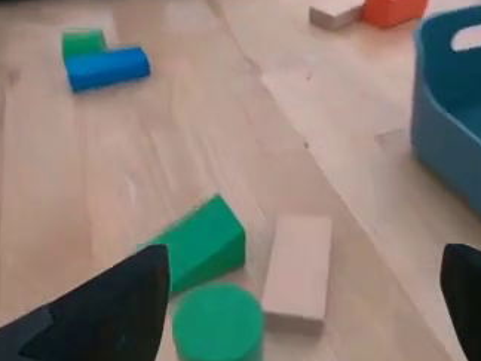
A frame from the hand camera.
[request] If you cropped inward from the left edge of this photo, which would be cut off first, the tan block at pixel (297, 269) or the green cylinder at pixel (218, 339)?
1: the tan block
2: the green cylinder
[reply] 2
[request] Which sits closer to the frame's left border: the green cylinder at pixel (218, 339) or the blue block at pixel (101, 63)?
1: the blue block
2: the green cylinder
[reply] 1
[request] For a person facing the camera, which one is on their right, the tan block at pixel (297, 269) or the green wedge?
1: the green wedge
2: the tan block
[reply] 1
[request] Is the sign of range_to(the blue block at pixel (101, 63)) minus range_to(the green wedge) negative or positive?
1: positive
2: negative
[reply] 1
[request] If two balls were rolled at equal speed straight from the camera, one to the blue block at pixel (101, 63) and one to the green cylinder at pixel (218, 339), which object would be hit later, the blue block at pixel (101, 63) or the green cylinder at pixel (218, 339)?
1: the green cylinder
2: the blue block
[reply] 2
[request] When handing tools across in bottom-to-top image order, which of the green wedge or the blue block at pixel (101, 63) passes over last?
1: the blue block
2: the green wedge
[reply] 1
